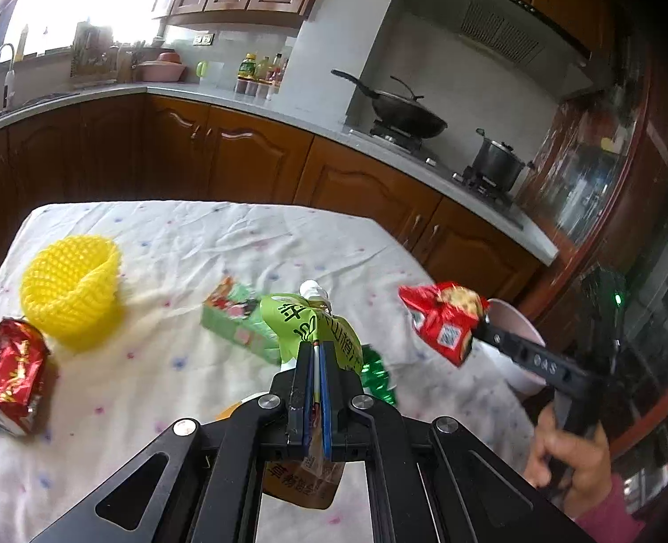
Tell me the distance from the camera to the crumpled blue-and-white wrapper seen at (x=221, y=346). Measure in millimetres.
not in frame
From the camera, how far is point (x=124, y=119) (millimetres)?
roughly 822 millimetres
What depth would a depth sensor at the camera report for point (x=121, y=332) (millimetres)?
roughly 188 millimetres
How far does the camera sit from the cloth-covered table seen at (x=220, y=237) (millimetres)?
roughly 345 millimetres
